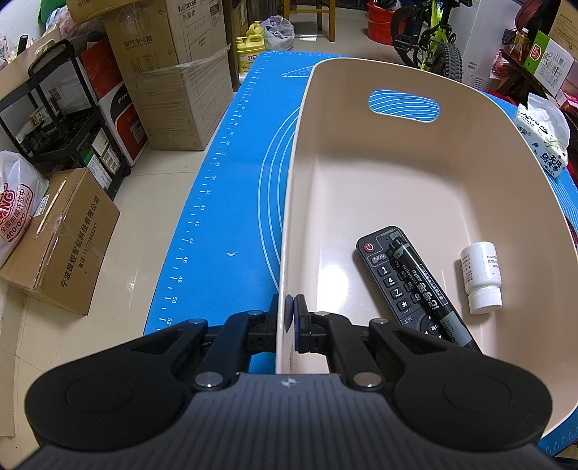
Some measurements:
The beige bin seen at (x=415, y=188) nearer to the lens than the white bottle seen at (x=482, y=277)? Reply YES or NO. NO
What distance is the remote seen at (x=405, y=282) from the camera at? 20.4 centimetres
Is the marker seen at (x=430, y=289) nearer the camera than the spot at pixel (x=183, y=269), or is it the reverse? the marker seen at (x=430, y=289)
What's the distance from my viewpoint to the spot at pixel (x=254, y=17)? 129.5 centimetres
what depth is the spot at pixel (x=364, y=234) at 24.9 centimetres
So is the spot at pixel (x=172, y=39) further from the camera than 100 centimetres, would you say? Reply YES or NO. NO
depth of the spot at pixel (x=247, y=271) 23.1 centimetres
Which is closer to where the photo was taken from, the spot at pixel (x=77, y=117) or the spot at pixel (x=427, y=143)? the spot at pixel (x=427, y=143)
